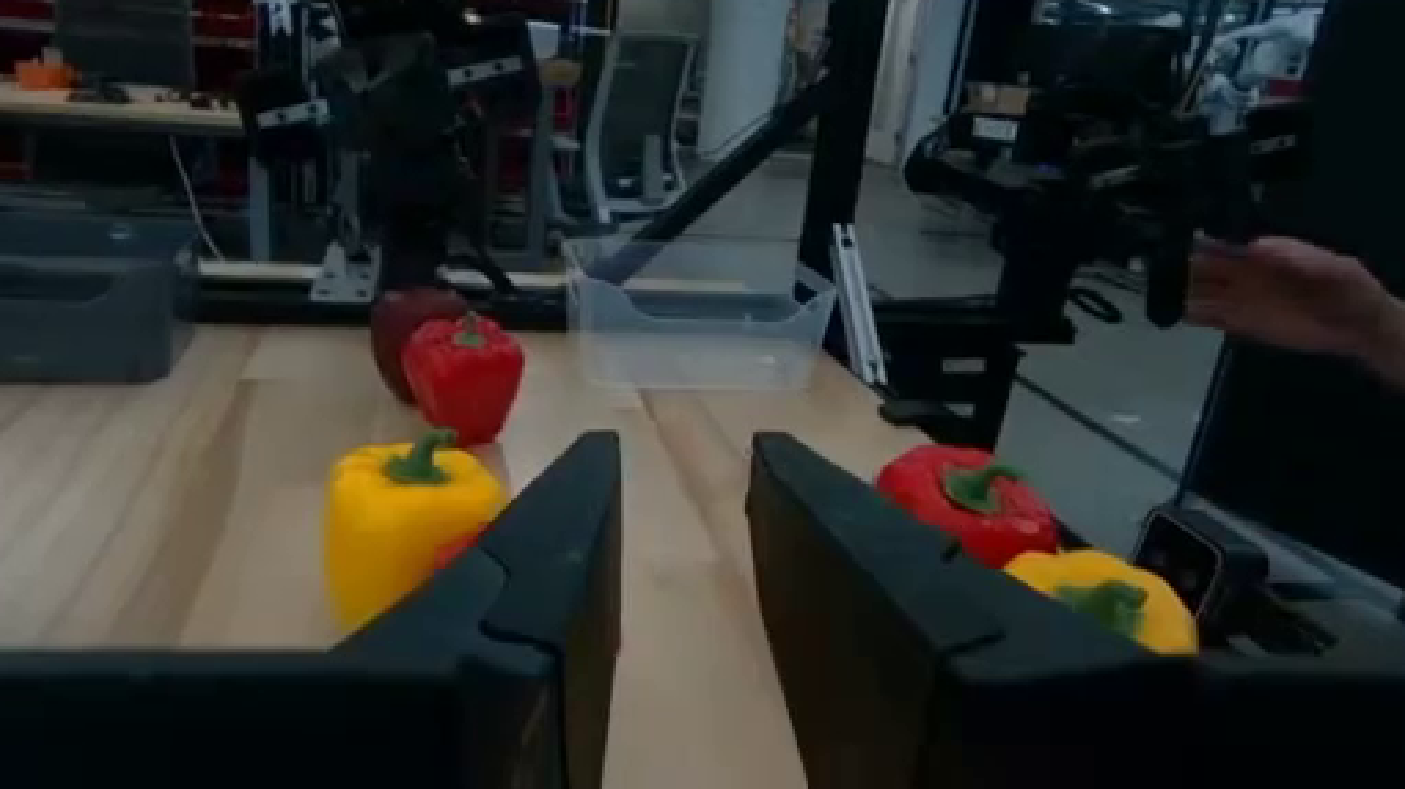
Q1. Please check if the red pepper located at [460, 356]'s width goes beyond 10 centimetres. Write 1 for yes and 0 for no.
A1. 0

Q2. Is the yellow pepper located at [419, 493] or the red pepper located at [460, 356] the nearer one?
A2. The yellow pepper

Q3. Can you tell how far the grey bin is from the camera?
A3. 54.7 centimetres

